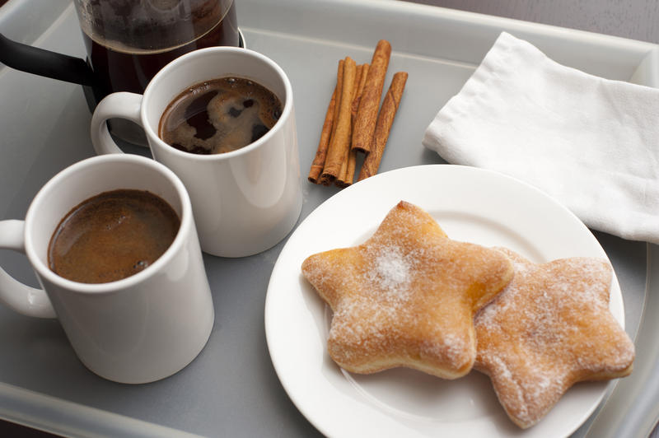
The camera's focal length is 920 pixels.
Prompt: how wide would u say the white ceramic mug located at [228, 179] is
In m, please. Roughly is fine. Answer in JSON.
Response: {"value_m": 0.08}

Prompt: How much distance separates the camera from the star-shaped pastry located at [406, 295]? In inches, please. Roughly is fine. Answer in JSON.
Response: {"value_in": 19}

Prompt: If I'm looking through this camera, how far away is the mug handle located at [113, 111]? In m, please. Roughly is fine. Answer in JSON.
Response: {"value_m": 0.50}

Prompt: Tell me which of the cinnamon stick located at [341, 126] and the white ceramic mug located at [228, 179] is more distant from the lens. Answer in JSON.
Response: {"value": "cinnamon stick"}

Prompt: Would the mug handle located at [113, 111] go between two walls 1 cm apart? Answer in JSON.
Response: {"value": false}

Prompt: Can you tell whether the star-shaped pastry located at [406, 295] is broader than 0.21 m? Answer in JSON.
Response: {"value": false}

